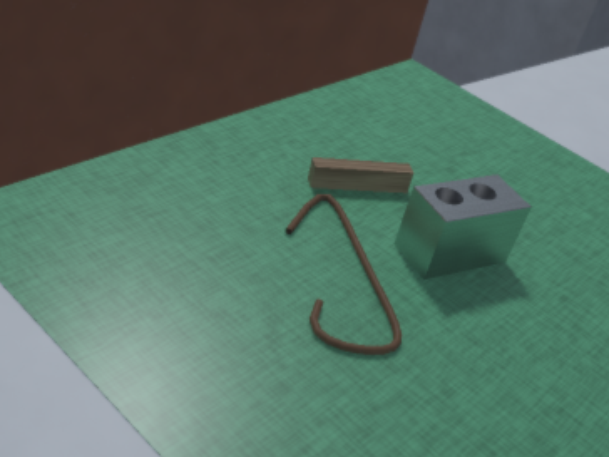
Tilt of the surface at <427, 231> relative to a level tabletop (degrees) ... 90
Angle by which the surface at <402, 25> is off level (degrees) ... 90
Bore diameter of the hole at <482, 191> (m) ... 0.017
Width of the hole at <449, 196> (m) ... 0.017
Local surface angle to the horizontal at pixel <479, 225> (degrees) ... 89
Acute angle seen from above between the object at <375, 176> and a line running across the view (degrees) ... 10
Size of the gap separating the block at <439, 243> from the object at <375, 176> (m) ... 0.047
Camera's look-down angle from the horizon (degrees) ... 37
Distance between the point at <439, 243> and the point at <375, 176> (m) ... 0.092
